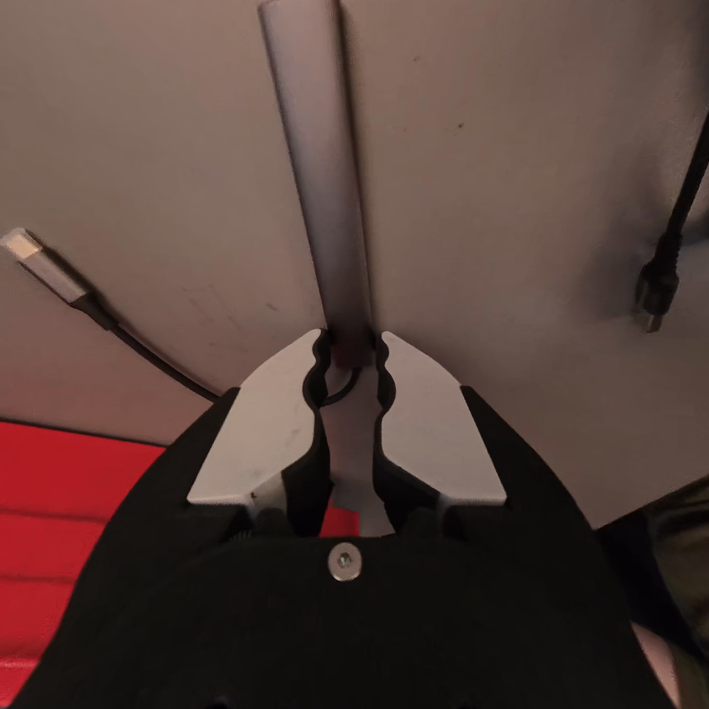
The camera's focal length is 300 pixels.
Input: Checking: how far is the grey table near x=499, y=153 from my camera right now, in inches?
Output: 4 in
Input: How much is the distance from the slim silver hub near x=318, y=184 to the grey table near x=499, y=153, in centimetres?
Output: 6 cm
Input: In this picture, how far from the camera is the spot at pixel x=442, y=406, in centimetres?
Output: 9 cm
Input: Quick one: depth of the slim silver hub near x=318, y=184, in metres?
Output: 0.10 m
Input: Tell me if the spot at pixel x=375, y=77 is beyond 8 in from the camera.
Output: No
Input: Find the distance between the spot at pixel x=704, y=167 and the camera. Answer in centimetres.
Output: 9 cm
